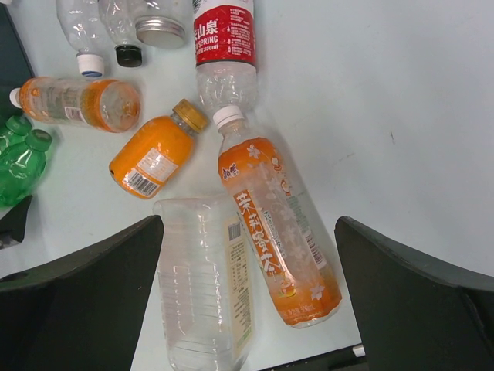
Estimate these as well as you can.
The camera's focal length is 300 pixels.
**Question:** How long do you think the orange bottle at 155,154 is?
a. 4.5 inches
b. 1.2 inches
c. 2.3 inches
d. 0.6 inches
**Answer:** a

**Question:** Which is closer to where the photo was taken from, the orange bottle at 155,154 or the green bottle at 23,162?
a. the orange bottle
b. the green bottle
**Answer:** a

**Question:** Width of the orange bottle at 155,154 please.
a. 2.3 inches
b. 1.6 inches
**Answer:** a

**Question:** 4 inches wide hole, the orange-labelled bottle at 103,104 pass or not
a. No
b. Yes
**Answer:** b

